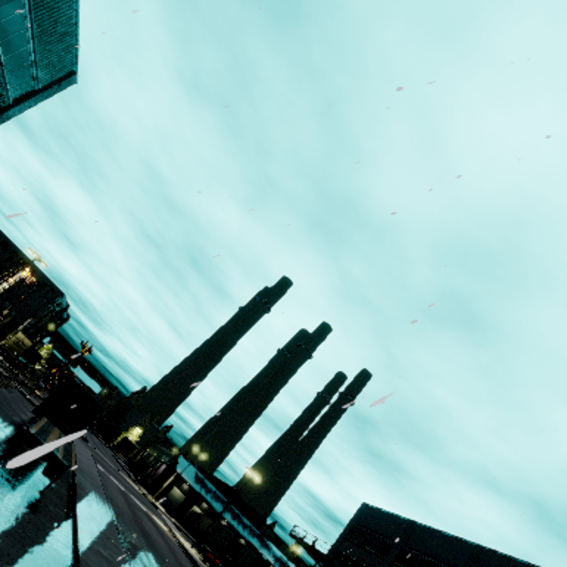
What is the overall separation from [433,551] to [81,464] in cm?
2851

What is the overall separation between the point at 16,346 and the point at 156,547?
2008 inches

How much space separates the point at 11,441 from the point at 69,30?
19.9m

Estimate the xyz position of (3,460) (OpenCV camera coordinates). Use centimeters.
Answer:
(-1037, 668, 1740)

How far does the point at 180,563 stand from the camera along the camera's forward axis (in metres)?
32.1

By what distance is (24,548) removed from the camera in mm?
11170

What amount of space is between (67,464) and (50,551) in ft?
9.66

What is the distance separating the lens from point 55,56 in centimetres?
2582

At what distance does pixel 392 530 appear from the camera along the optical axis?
138 feet

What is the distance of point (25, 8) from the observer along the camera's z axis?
2165 cm

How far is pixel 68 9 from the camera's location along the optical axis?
23.6 meters

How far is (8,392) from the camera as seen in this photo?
118ft

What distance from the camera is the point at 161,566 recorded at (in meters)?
24.1

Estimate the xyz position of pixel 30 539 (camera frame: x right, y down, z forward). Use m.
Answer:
(-6.62, 6.79, 12.06)

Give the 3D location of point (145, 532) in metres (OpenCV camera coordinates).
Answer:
(-9.34, 17.06, 30.99)

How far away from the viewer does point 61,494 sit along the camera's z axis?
20.6 m
